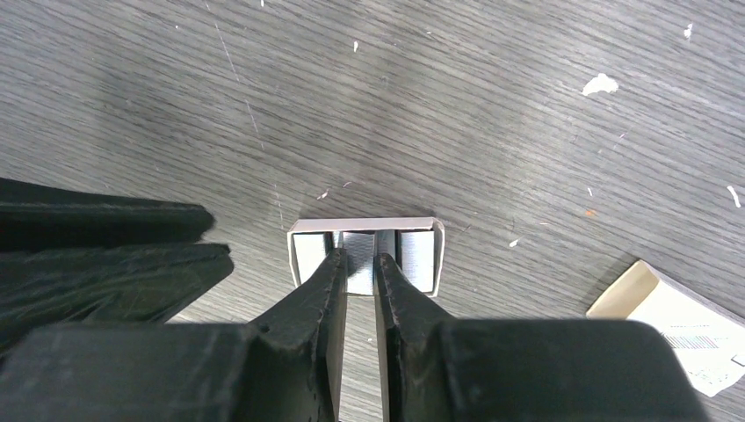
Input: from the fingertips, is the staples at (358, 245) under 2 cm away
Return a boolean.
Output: true
